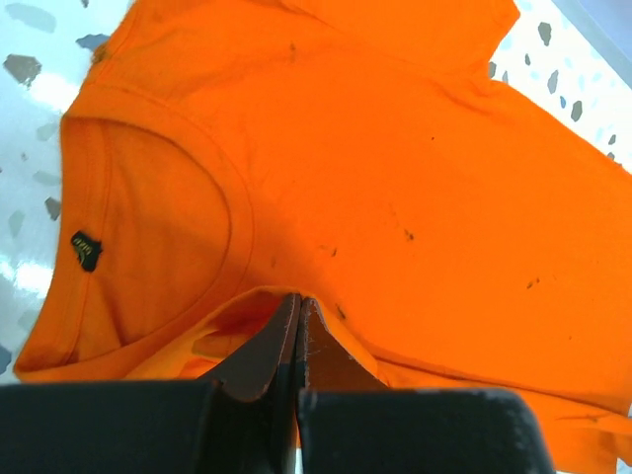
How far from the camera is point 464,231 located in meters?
0.318

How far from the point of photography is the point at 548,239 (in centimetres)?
35.7

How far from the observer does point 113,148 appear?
0.214m

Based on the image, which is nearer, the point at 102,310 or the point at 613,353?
the point at 102,310

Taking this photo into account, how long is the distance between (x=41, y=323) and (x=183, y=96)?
152mm

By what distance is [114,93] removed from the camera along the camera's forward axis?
0.205 m

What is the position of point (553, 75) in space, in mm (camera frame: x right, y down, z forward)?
(199, -142, 327)

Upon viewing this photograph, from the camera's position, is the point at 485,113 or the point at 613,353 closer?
the point at 485,113

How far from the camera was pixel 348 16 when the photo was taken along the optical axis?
249mm

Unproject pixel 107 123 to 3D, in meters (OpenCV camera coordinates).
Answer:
(-0.119, -0.064, 0.211)

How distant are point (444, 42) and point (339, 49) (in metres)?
0.085

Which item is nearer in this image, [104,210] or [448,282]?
[104,210]

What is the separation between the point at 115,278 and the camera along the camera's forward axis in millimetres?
224

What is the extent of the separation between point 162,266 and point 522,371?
13.64 inches

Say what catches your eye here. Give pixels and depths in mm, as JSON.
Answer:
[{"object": "collar", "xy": [232, 197], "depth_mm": 243}]

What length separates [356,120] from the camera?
0.266 m

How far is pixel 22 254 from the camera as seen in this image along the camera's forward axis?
20.9 cm

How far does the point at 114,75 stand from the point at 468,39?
24.3 cm
